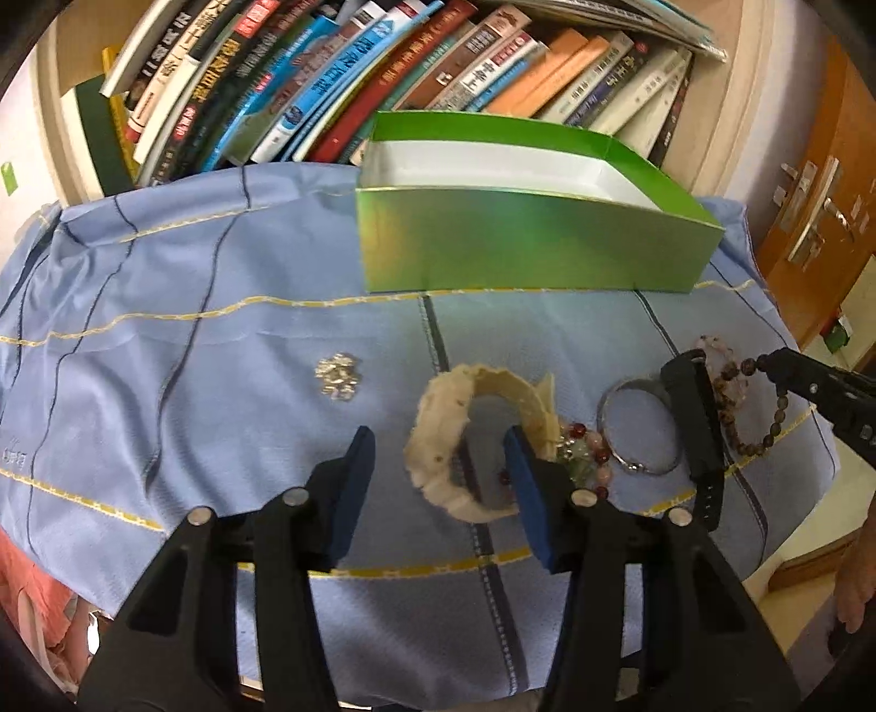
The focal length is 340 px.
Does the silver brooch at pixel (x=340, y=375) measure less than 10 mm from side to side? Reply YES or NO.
NO
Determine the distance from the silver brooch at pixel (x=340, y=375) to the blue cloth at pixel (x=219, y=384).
Approx. 75 mm
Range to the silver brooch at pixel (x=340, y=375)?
Approx. 167 mm
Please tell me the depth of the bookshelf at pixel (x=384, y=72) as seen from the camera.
Approx. 246 mm
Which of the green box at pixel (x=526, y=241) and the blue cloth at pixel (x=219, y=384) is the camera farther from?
The green box
